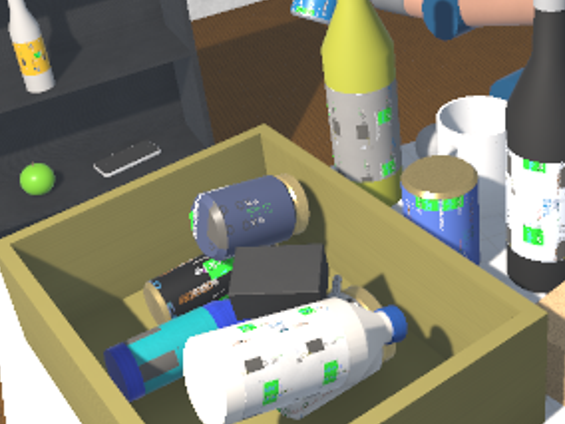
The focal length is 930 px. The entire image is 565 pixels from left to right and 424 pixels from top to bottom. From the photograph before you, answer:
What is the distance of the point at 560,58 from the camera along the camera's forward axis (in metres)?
0.773

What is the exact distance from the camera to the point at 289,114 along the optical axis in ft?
9.613

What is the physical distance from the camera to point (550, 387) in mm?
784

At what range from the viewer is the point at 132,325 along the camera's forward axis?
0.934m

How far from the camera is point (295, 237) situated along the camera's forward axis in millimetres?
1011

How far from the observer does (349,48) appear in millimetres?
932

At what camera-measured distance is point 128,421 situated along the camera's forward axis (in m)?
0.672

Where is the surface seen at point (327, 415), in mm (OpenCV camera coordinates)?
(39, 171, 806)

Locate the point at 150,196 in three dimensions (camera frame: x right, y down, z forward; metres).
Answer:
(-0.130, -0.017, 0.932)

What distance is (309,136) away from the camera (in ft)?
9.204

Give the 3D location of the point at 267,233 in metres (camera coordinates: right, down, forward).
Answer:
(-0.013, 0.020, 0.882)

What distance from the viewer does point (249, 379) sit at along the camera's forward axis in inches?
26.17
